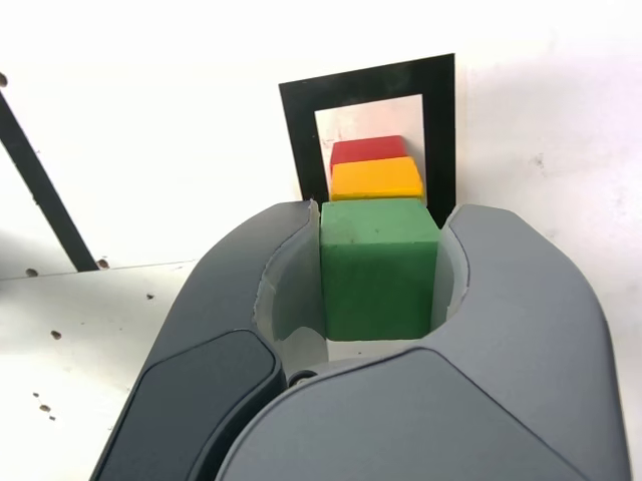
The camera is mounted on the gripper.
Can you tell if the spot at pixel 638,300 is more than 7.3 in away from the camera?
yep
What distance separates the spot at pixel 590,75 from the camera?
roughly 8.1 in
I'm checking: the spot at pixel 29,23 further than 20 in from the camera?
nope
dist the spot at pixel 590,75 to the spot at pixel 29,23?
roughly 12.2 in
